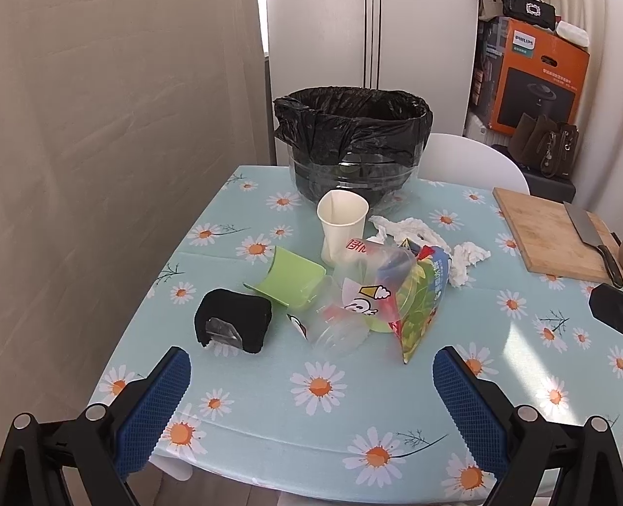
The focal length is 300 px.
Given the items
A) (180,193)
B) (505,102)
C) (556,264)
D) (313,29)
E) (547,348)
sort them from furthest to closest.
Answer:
(313,29), (505,102), (180,193), (556,264), (547,348)

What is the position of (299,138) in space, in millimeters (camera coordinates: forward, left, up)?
(420, 18, 167)

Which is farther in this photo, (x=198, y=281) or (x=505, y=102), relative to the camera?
(x=505, y=102)

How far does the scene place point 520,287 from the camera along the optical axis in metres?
0.387

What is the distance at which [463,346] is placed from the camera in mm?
325

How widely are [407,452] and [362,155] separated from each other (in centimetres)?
37.0

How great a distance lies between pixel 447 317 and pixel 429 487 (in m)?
0.216

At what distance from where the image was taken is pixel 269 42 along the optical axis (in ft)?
3.935

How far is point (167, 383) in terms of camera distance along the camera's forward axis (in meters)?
0.087

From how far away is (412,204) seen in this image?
54.9 centimetres

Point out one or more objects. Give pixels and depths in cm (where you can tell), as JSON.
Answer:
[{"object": "green scoop", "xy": [292, 280], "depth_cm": 38.3}, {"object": "paper cup", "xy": [342, 224]}, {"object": "snack bag", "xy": [424, 304], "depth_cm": 29.1}, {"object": "bin", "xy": [353, 143], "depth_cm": 38.6}, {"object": "clear plastic cup", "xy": [350, 309]}, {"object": "table", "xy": [262, 417], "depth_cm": 27.4}]

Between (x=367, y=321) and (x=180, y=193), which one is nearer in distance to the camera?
(x=367, y=321)

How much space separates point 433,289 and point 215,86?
94.0 cm

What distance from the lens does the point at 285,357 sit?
0.327 m

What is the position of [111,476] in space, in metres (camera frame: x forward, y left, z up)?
(0.040, 0.043, -0.048)

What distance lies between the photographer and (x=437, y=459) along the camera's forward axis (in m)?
0.230

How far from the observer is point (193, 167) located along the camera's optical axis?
837mm

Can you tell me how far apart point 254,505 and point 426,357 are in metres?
0.822
